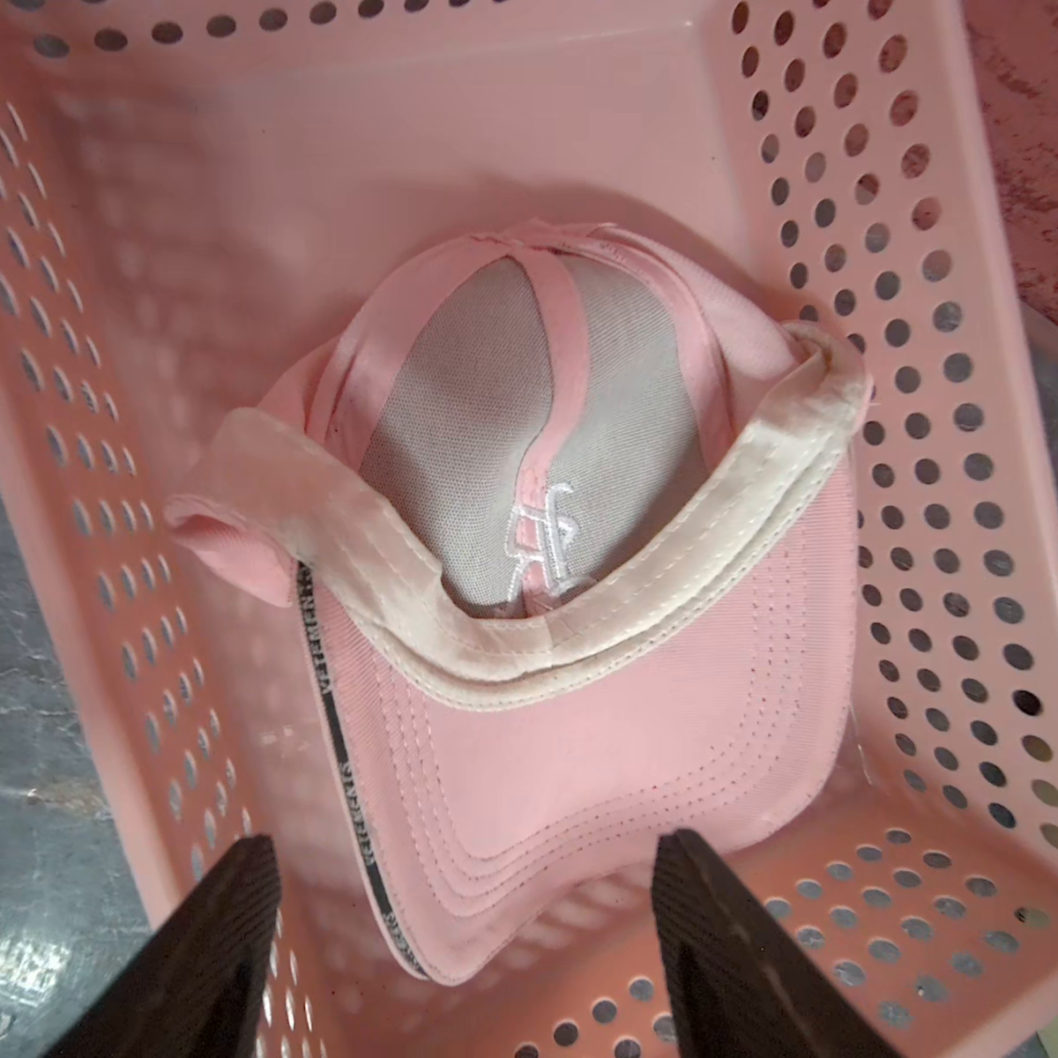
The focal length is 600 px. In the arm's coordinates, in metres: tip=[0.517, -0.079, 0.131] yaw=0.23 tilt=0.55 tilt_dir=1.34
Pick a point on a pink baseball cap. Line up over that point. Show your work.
Pink baseball cap: at (534, 490)
Where the gripper would land: (407, 745)
Error right in the image ≈ 0.050 m
Error up in the image ≈ 0.063 m
Image right, in the arm's axes = (cos(yaw), sin(yaw)) = (cos(0.23), sin(0.23)) = (0.974, 0.228)
Image up, in the arm's axes = (-sin(yaw), cos(yaw)) = (-0.228, 0.974)
Move = error right · image right + error up · image up = 0.050 · (0.974, 0.228) + 0.063 · (-0.228, 0.974) = (0.034, 0.073) m
Target = tip + move = (0.517, -0.079) + (0.034, 0.073) = (0.551, -0.006) m
Length of the move = √(0.034² + 0.073²) = 0.081 m
Lined up to begin with (within 0.02 m)? 0.081 ≥ 0.02, so no
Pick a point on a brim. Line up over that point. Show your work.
Brim: at (499, 806)
Where the gripper would land: (407, 745)
Error right in the image ≈ 0.035 m
Error up in the image ≈ -0.032 m
Image right, in the arm's axes = (cos(yaw), sin(yaw)) = (cos(0.23), sin(0.23)) = (0.974, 0.228)
Image up, in the arm's axes = (-sin(yaw), cos(yaw)) = (-0.228, 0.974)
Move = error right · image right + error up · image up = 0.035 · (0.974, 0.228) + (-0.032) · (-0.228, 0.974) = (0.041, -0.023) m
Target = tip + move = (0.517, -0.079) + (0.041, -0.023) = (0.558, -0.102) m
Length of the move = √(0.041² + (-0.023)²) = 0.047 m
Lined up to begin with (within 0.02 m)? 0.047 ≥ 0.02, so no
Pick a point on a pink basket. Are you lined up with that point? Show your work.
Pink basket: at (169, 174)
Where the gripper would land: (407, 745)
Error right in the image ≈ -0.066 m
Error up in the image ≈ 0.154 m
Image right, in the arm's axes = (cos(yaw), sin(yaw)) = (cos(0.23), sin(0.23)) = (0.974, 0.228)
Image up, in the arm's axes = (-sin(yaw), cos(yaw)) = (-0.228, 0.974)
Move = error right · image right + error up · image up = -0.066 · (0.974, 0.228) + 0.154 · (-0.228, 0.974) = (-0.099, 0.135) m
Target = tip + move = (0.517, -0.079) + (-0.099, 0.135) = (0.418, 0.056) m
Length of the move = √((-0.099)² + 0.135²) = 0.167 m
Lined up (within 0.02 m)? 0.167 ≥ 0.02, so no
